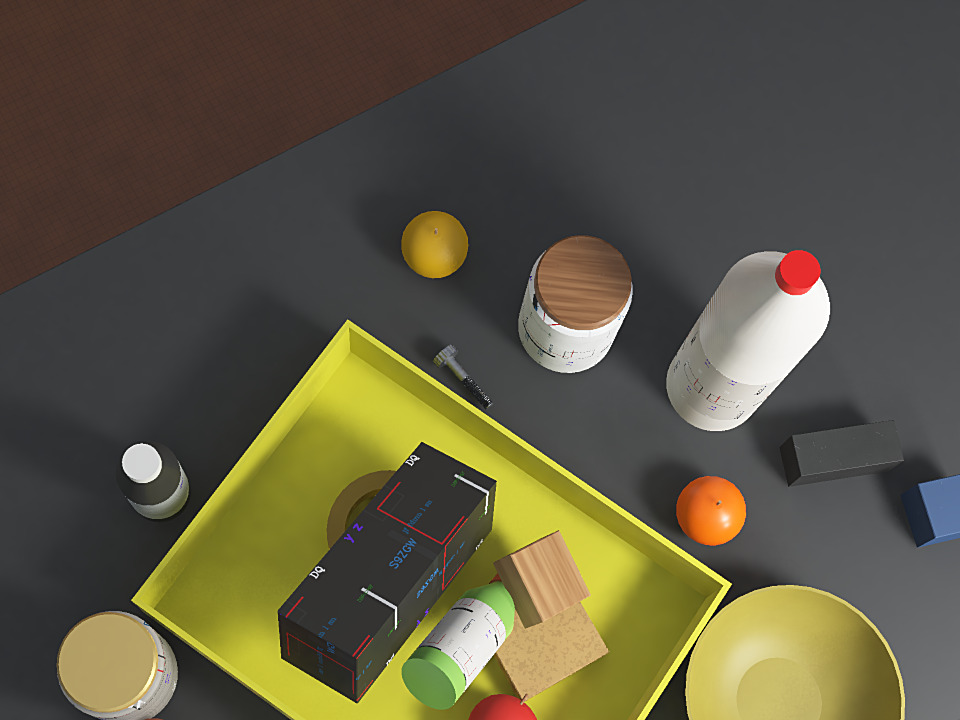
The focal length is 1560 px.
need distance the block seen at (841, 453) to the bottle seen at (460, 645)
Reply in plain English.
About 0.39 meters.

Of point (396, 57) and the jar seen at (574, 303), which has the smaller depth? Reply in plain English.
It looks like the jar seen at (574, 303) is nearer.

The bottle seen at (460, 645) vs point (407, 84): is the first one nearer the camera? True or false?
true

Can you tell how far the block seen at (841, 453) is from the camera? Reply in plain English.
The depth is 1.39 meters.

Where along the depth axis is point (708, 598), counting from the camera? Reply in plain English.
Depth: 1.37 meters.

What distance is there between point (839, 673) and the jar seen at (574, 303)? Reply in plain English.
Approximately 0.40 meters.

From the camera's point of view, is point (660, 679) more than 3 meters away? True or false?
false

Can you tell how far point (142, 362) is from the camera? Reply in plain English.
Roughly 1.42 meters.

